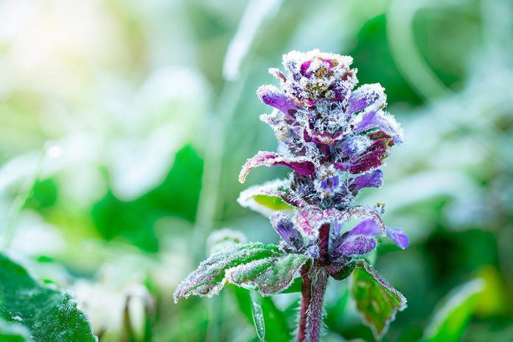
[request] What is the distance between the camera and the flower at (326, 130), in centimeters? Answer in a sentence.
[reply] The camera sees the flower at (326, 130) at a depth of 17.5 cm.
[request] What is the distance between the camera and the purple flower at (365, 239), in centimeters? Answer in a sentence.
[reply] The camera sees the purple flower at (365, 239) at a depth of 18.4 cm.
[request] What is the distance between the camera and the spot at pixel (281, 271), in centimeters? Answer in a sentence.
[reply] The camera sees the spot at pixel (281, 271) at a depth of 17.6 cm.
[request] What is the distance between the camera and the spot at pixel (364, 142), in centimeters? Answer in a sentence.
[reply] The camera sees the spot at pixel (364, 142) at a depth of 17.9 cm.
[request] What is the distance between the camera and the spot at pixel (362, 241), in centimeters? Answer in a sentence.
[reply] The camera sees the spot at pixel (362, 241) at a depth of 18.4 cm.
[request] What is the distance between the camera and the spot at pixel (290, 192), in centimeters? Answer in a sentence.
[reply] The camera sees the spot at pixel (290, 192) at a depth of 18.5 cm.
